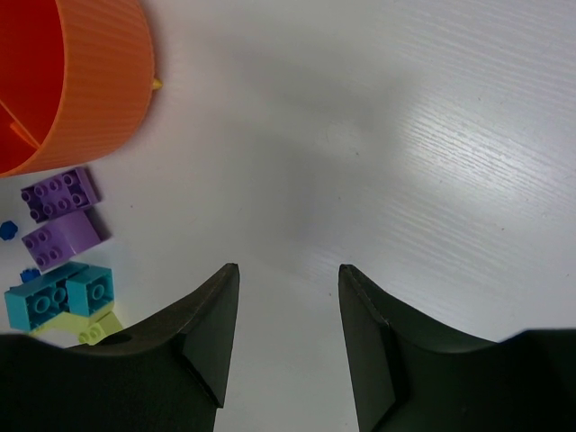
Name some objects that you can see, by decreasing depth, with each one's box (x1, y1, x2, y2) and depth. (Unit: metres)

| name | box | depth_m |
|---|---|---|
| small blue toy piece | [20, 268, 40, 284] | 0.332 |
| small blue toy piece | [0, 220, 18, 240] | 0.325 |
| yellow-green toy block | [29, 302, 114, 337] | 0.303 |
| teal toy block | [66, 266, 114, 317] | 0.297 |
| purple toy block | [21, 167, 99, 223] | 0.287 |
| teal toy block | [4, 263, 88, 332] | 0.274 |
| purple toy block | [22, 211, 102, 271] | 0.272 |
| orange plastic bucket | [0, 0, 154, 176] | 0.174 |

